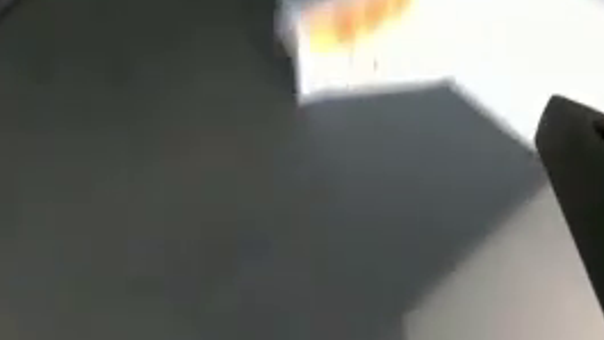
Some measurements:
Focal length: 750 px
Seen from the camera, the spot at [199, 33] lies at a depth of 21.6 cm.
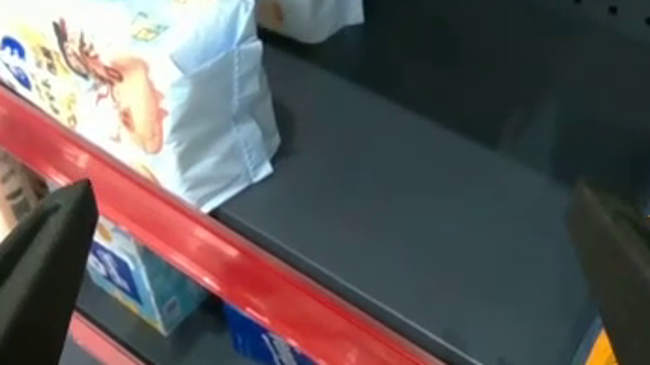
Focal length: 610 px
Seen from the camera, the spot at [283, 281] lies at a depth of 31.6 cm.
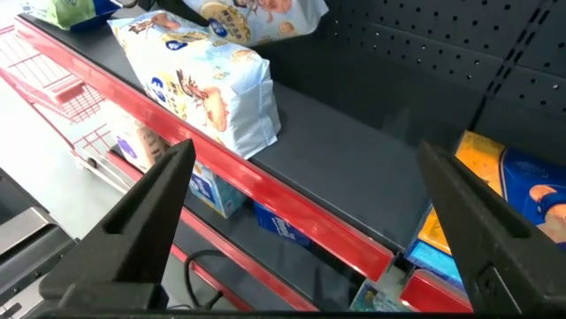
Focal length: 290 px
Seen from the camera, the spot at [335, 144] lies at a depth of 35.9 cm.
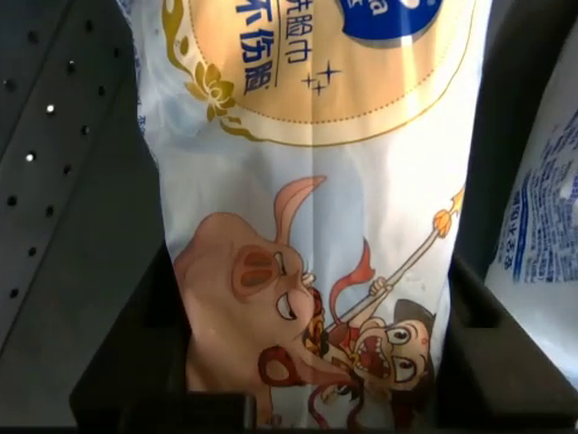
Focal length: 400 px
Seen from the camera, the spot at [22, 34] lies at a depth of 16.9 cm.
